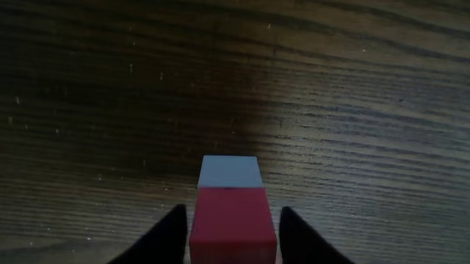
### versus the pale grey-blue cube located at (x=229, y=171), is the red cube located at (x=232, y=239) farther or closer in camera depth?
closer

### Ignoring left and right, is the red cube located at (x=232, y=239) up or down from the pale grey-blue cube located at (x=229, y=171) in the picture?
down

